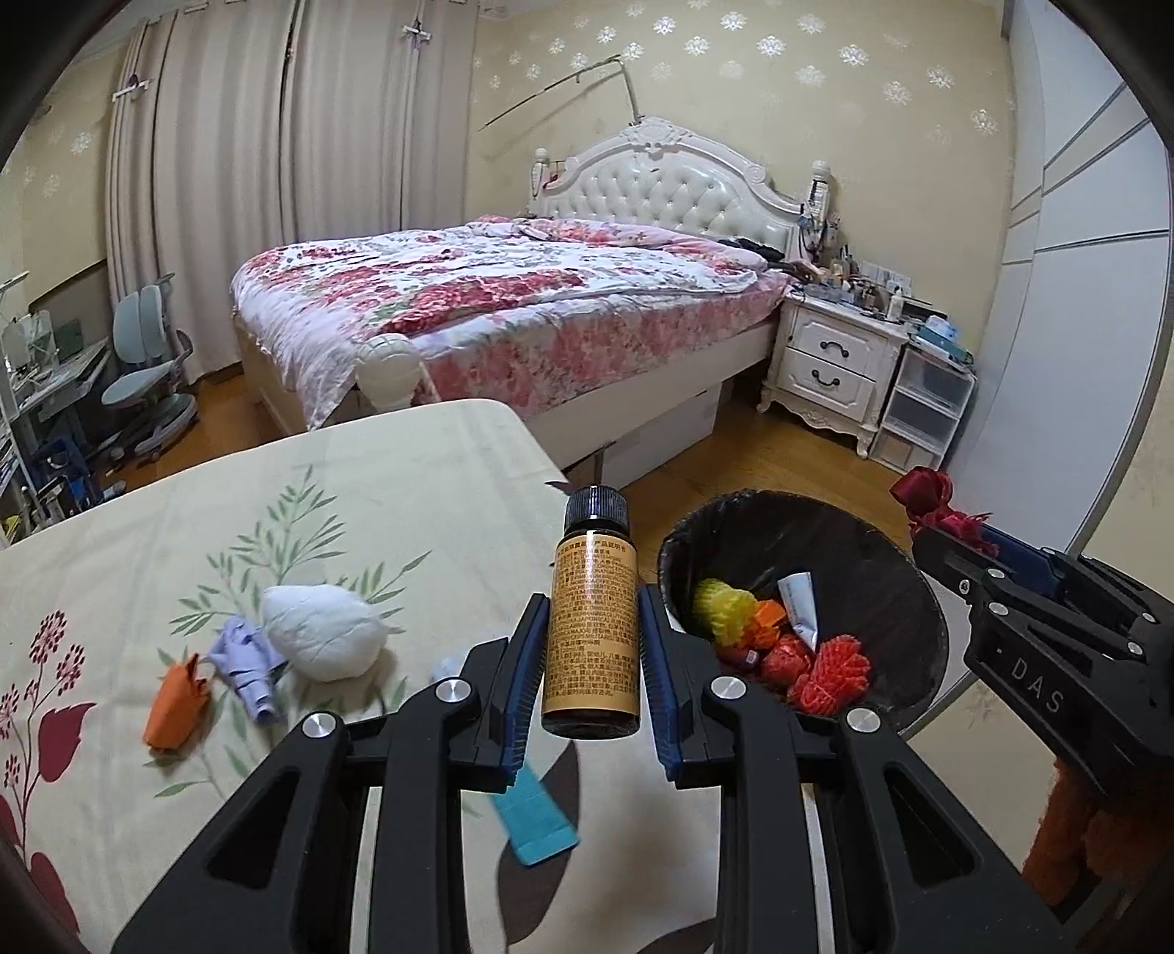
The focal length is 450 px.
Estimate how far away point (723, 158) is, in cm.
171.6
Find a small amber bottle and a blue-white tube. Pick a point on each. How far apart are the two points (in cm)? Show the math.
Small amber bottle: at (593, 624), depth ~ 10.3 cm
Blue-white tube: at (533, 808), depth ~ 13.9 cm
Gap in the image plane ~ 9.0 cm
Depth gap = 13.9 - 10.3 = 3.6 cm
Straight-line distance = sqrt(gap in the image plane**2 + depth gap**2) = sqrt(9.0**2 + 3.6**2) = 9.7 cm
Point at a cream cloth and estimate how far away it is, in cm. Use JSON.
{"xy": [353, 514], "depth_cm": 26.7}
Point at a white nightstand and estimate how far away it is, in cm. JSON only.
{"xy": [833, 368], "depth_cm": 156.0}
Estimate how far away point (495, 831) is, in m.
0.132
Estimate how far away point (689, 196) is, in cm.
191.8
